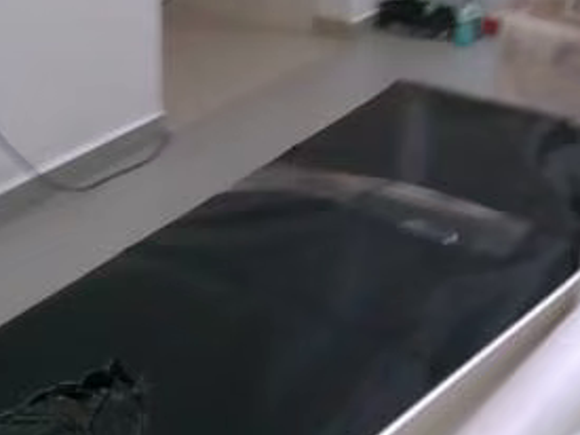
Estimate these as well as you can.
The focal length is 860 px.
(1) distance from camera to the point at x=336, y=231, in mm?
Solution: I'd estimate 448 mm.
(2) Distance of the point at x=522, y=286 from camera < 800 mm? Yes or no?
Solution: yes
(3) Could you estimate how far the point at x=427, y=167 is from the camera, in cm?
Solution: The camera is 53.7 cm from the point at x=427, y=167.
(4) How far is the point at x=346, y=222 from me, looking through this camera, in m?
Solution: The point at x=346, y=222 sits about 0.459 m away.
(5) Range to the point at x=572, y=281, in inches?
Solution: 13.5 in, roughly.
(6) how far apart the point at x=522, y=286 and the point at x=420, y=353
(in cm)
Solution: That's roughly 8.3 cm.
